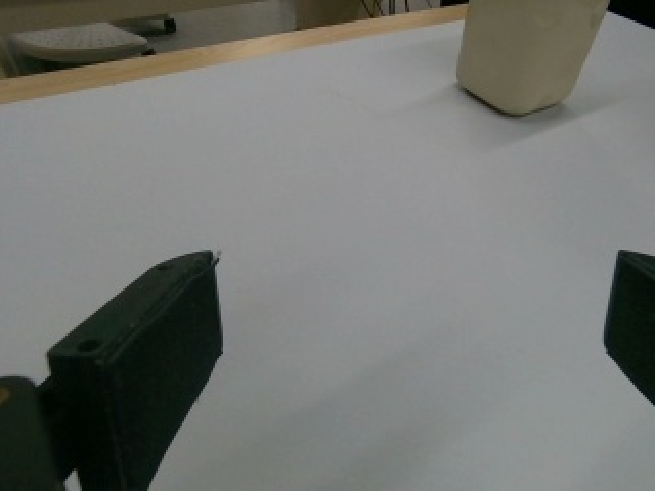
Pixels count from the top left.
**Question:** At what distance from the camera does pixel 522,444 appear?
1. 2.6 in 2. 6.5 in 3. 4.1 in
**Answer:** 2

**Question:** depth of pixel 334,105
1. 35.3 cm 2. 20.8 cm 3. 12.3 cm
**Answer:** 1

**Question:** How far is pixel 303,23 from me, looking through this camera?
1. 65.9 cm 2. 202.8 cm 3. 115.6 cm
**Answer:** 2

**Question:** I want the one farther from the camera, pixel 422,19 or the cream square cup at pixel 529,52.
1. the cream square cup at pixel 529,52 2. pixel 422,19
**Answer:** 2

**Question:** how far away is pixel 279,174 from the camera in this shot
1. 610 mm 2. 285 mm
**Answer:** 2

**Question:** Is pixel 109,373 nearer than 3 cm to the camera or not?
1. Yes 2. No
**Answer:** 2

